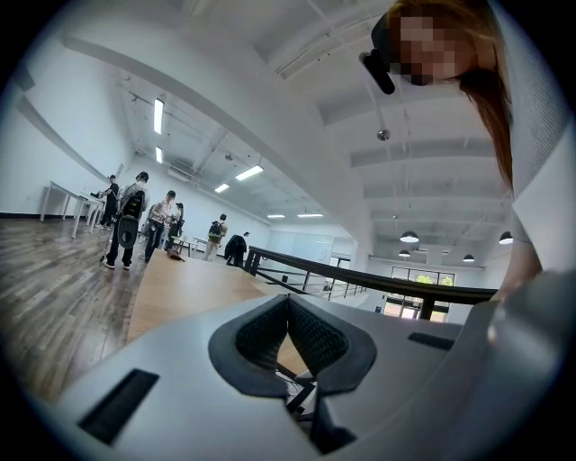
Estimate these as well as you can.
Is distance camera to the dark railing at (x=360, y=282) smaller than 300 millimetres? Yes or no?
no
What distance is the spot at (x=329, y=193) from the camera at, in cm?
276.8 centimetres
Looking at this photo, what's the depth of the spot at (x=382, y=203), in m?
4.644 metres
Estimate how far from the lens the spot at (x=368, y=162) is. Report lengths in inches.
121.3 inches
